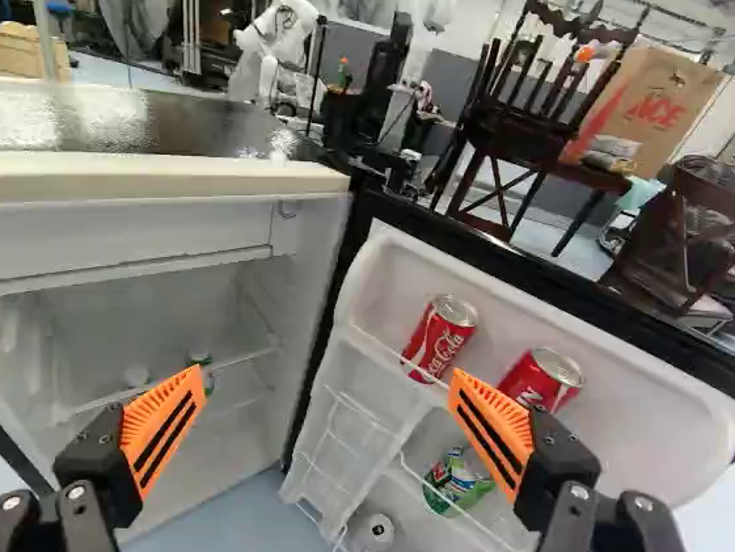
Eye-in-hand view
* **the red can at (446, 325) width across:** 5.2 cm
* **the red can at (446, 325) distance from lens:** 33.7 cm
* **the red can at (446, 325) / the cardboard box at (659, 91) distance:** 252.5 cm
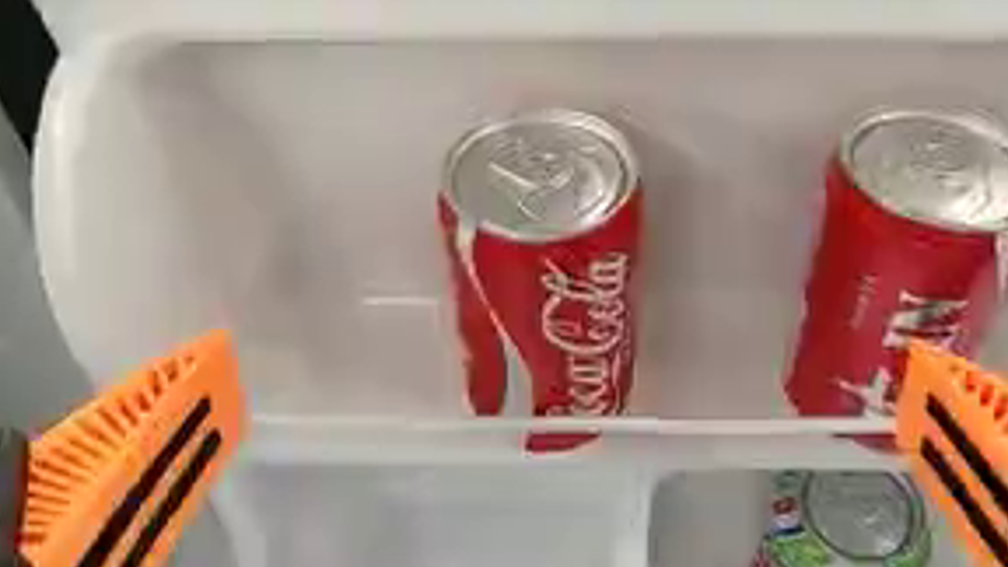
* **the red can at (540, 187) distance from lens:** 22.7 cm
